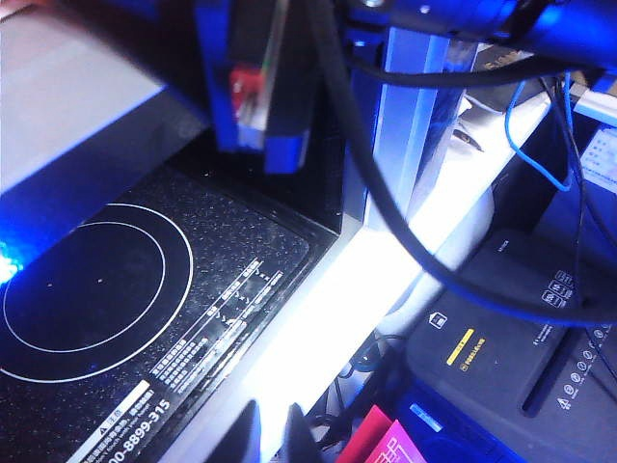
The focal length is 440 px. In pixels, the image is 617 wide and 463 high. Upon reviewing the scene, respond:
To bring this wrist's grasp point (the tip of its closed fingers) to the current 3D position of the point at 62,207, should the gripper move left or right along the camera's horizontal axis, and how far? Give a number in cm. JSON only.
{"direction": "left", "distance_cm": 6.2}

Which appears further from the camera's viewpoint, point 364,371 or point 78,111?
point 364,371

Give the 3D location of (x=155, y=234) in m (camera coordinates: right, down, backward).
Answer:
(-0.137, 0.002, -0.374)

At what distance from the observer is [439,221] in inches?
17.35

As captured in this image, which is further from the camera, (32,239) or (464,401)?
(464,401)

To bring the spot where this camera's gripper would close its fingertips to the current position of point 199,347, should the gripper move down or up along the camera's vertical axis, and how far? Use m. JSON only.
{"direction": "down", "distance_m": 0.045}

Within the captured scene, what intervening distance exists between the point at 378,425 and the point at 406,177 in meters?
0.332

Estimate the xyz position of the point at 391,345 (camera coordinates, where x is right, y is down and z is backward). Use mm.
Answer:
(115, 173, -668)

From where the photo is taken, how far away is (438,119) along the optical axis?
32.4 cm

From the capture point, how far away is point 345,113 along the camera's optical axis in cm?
10.7

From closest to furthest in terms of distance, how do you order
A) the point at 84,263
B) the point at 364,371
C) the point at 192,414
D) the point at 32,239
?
1. the point at 32,239
2. the point at 192,414
3. the point at 84,263
4. the point at 364,371

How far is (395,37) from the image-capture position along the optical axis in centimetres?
25.8

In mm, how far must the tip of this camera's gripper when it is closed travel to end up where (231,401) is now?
236

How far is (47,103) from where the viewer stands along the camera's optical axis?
0.403 feet

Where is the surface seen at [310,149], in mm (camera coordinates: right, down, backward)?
(-4, -59, -314)

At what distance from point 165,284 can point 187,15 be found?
26.2 cm

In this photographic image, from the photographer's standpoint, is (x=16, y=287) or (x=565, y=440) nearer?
(x=16, y=287)

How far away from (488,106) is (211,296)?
1.192 ft

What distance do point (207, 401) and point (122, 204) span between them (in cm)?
19.5

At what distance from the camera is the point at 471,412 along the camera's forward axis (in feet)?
1.864

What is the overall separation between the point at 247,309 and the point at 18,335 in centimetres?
16.4

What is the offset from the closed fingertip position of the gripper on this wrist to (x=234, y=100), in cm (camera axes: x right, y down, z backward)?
(-1.0, -6.9, -0.7)

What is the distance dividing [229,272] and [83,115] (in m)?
0.241

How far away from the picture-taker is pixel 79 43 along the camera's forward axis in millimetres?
142

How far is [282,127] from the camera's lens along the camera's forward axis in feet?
0.323

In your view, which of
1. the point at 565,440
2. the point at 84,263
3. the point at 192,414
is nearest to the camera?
the point at 192,414

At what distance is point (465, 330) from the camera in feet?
2.083
